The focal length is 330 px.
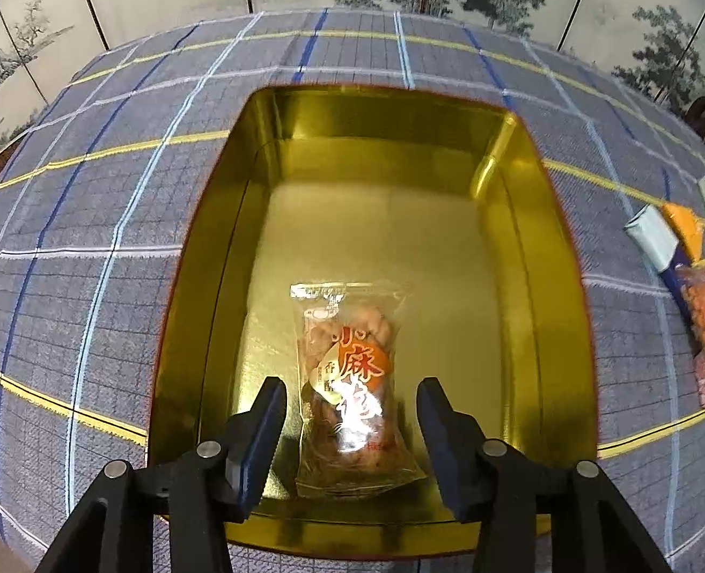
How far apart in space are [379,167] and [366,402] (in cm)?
15.3

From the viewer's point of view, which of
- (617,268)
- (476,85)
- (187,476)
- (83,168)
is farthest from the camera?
(476,85)

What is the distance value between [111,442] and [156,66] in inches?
16.69

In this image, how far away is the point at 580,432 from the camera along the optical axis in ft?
0.351

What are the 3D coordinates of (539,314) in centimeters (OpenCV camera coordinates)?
(10.3, 1.4, 16.1)

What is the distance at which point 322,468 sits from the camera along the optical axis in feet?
0.395

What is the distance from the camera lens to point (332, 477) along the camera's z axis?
0.119 metres

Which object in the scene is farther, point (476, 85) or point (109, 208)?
point (476, 85)

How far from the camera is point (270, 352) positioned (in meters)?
0.158

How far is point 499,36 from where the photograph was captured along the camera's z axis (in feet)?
1.190

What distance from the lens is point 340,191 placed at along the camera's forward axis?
202 mm

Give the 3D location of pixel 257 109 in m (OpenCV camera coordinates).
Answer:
(-0.060, -0.113, 0.182)

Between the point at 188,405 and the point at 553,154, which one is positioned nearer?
the point at 188,405

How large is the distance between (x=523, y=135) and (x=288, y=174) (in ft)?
0.507

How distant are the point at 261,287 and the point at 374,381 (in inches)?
3.21

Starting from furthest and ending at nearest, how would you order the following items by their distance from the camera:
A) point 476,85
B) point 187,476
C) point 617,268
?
1. point 476,85
2. point 617,268
3. point 187,476

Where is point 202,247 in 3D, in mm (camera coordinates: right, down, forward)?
(-69, -18, 140)

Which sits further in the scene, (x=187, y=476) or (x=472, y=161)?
(x=472, y=161)

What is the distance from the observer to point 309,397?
13.0 cm

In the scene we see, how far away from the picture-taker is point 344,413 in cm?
12.5

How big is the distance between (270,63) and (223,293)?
10.53 inches

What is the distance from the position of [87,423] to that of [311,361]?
0.145 meters

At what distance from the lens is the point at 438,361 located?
6.30 inches
